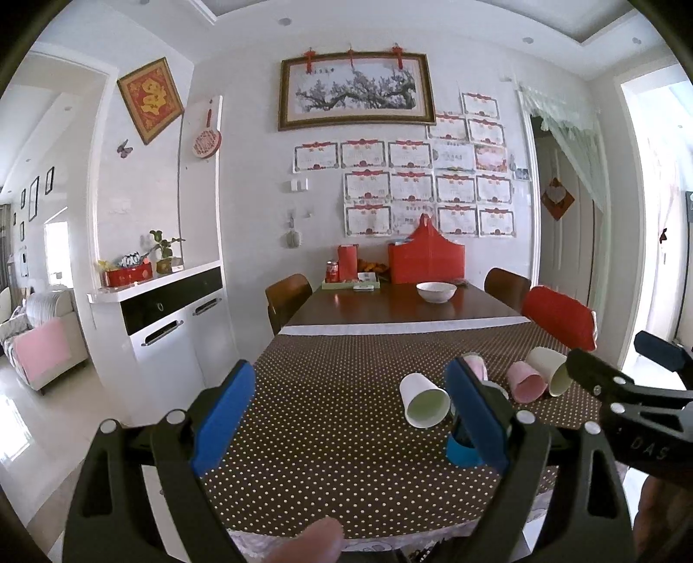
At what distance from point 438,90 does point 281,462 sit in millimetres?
1931

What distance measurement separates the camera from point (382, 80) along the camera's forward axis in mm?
1287

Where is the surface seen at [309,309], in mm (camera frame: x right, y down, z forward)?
(-150, 76, 1018)

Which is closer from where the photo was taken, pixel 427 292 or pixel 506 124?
pixel 427 292

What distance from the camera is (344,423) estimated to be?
0.401 meters

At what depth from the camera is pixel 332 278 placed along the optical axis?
141.8cm

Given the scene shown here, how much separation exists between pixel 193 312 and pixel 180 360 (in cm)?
28.5

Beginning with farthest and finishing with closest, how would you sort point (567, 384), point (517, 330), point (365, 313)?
point (365, 313), point (517, 330), point (567, 384)

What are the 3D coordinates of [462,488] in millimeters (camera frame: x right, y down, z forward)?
(144, 250, 243)

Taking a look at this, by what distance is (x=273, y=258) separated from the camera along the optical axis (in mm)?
1622

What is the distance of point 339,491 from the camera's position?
0.263m

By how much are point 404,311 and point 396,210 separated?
77.5 centimetres

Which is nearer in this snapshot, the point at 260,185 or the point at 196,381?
the point at 196,381

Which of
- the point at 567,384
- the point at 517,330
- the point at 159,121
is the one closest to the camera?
the point at 567,384

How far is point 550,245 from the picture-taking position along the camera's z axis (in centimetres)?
202.8

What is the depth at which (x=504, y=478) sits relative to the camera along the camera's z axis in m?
0.045

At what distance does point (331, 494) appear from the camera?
0.257m

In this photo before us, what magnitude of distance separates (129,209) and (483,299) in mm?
1892

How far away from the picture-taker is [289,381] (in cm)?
52.3

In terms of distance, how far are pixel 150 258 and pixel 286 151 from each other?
3.452ft

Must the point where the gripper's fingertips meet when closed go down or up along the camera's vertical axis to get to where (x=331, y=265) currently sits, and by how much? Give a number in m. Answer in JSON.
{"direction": "up", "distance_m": 0.165}

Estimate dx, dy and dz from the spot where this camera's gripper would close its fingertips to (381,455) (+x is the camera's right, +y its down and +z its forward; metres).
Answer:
(0.048, 0.201, 0.193)

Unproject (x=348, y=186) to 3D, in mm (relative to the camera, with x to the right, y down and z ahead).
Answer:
(0, -610, 1489)

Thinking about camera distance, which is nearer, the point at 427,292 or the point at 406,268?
the point at 427,292

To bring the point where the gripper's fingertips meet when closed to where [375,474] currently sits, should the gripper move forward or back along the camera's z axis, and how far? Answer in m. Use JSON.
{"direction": "forward", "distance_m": 0.158}

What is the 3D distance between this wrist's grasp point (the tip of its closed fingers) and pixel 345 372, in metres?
0.453

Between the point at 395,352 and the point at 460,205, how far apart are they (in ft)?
3.928
